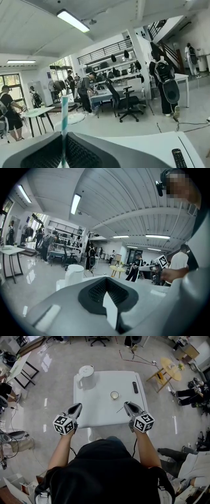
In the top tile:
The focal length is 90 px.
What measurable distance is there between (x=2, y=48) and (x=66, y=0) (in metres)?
2.359

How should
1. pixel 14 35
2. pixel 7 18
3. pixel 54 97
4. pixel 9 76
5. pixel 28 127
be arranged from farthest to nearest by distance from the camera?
pixel 54 97, pixel 9 76, pixel 28 127, pixel 14 35, pixel 7 18

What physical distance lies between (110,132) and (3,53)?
3.675 metres

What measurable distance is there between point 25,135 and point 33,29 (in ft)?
10.472

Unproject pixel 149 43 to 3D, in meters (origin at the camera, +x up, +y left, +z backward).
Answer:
(2.000, -2.378, -4.935)

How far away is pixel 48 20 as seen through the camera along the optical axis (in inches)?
71.43

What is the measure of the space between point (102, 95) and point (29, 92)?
3.796 m

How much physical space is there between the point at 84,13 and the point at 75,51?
6.988 feet

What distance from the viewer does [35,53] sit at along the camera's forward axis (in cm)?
277.8

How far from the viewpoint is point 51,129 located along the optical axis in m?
2.230

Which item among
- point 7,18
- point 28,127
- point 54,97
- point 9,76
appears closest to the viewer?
point 7,18

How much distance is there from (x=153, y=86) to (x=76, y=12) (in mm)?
3258

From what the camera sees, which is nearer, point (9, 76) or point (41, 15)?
point (41, 15)

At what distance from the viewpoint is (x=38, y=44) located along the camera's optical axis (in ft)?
8.531

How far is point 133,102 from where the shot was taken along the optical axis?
2.366m

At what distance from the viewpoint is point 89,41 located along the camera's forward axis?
152.14 inches

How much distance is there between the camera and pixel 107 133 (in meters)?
1.975

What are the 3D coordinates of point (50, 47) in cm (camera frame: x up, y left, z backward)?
(153.7, 207.0, -328.1)

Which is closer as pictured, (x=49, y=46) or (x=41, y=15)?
(x=41, y=15)

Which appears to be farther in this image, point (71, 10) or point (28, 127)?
point (28, 127)

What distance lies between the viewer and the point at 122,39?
8.679 m

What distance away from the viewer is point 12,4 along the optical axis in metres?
0.835

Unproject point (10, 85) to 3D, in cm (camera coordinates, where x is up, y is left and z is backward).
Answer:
(-2.5, 454.9, -319.2)
